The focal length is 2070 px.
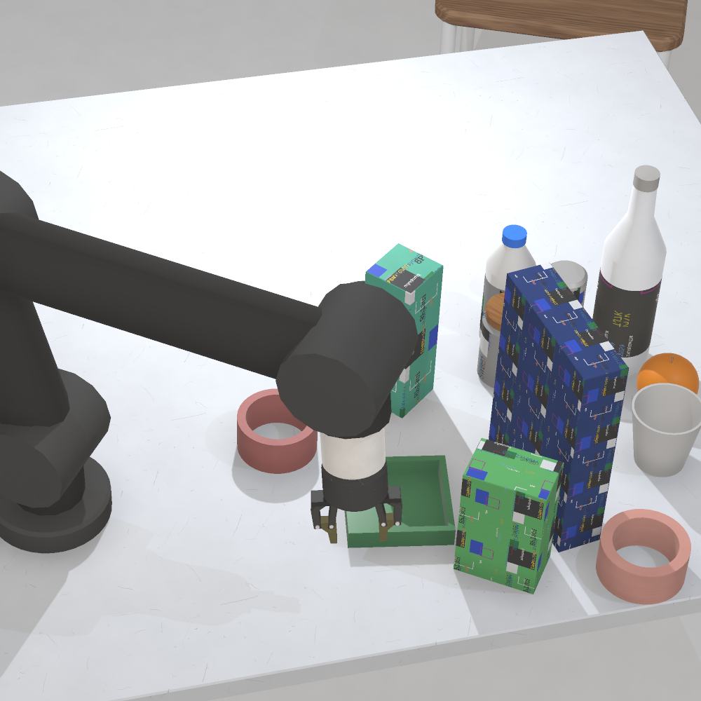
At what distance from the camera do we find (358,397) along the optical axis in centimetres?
204.4

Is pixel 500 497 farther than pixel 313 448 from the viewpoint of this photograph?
No

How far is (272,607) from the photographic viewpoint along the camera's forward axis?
231.6 centimetres

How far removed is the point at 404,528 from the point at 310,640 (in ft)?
0.60

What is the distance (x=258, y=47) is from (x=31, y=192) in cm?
156.1

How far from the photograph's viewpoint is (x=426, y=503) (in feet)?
7.99

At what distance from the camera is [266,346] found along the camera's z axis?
2074 millimetres

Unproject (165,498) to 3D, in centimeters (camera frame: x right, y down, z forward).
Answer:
(-21.7, 17.4, 243.2)

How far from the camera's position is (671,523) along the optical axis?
7.757ft

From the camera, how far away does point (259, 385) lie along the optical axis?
8.458ft

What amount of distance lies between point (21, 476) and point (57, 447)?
0.193ft

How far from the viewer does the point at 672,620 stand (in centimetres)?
322.4

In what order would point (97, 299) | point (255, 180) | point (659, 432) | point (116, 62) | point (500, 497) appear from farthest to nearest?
1. point (116, 62)
2. point (255, 180)
3. point (659, 432)
4. point (500, 497)
5. point (97, 299)

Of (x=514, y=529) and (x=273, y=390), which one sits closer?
(x=514, y=529)

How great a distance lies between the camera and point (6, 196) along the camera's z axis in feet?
7.07

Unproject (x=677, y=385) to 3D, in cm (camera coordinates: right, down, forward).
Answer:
(39.2, 4.2, 247.8)

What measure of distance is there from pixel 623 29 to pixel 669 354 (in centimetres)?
120.1

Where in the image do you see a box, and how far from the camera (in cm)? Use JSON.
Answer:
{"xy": [559, 395], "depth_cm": 227.6}

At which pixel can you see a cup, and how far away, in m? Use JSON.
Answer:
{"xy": [664, 427], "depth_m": 2.513}
